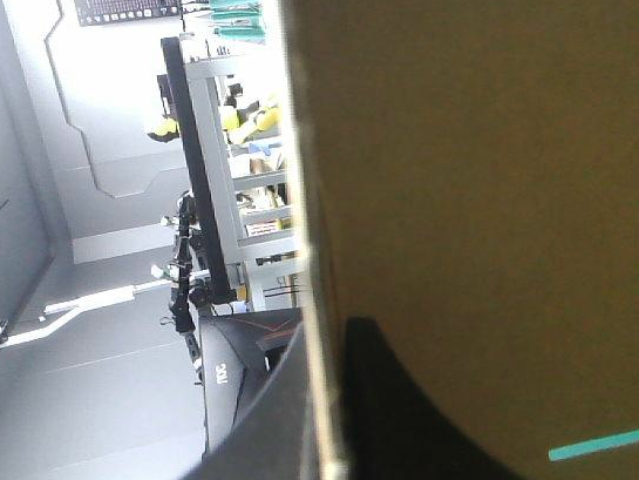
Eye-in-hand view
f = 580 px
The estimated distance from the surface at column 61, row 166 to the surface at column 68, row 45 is 2.5 ft.
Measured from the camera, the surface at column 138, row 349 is 10.5 ft away.
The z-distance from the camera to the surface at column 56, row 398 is 9.5 ft.
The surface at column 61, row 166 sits 12.1 ft from the camera.
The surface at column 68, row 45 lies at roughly 12.0 ft from the camera.
